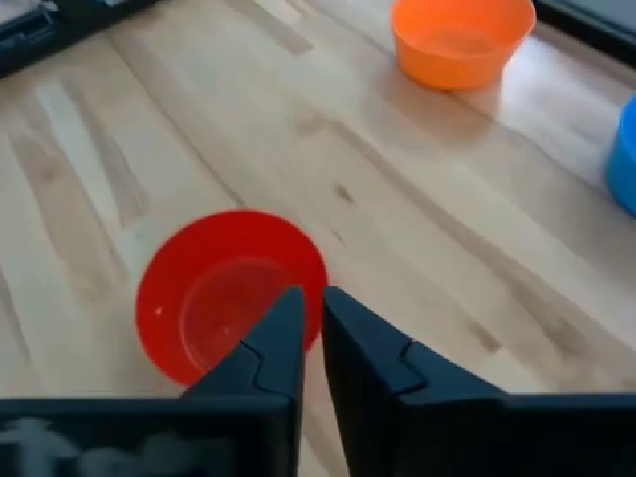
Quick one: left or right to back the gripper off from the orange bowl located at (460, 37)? left
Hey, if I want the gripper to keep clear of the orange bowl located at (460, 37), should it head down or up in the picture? down
